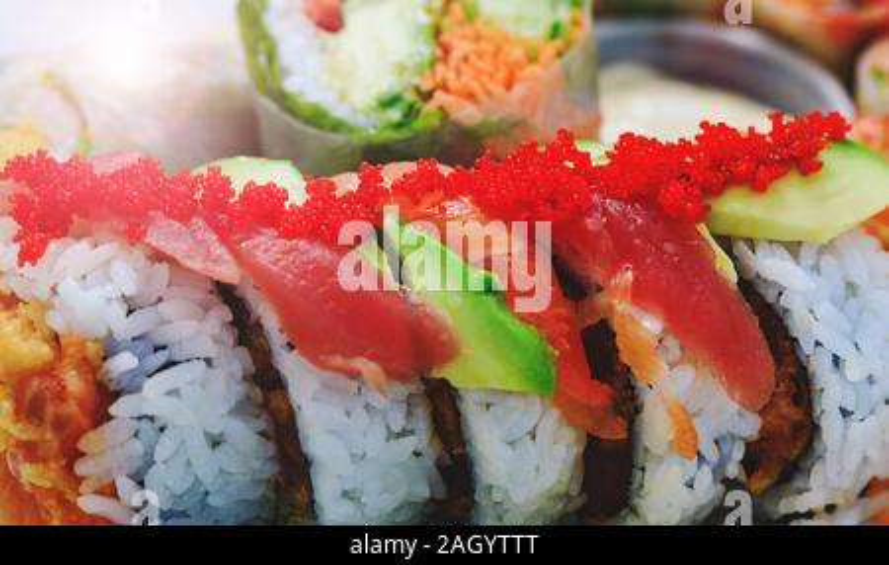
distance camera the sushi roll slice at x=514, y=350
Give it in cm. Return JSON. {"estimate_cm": 23.8}
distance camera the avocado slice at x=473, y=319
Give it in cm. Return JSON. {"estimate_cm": 23.7}
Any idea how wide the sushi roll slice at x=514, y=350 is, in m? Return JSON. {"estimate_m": 0.019}
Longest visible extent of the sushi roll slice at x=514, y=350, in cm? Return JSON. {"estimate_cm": 4.8}
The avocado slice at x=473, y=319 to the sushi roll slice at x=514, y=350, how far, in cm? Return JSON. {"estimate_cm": 0.7}
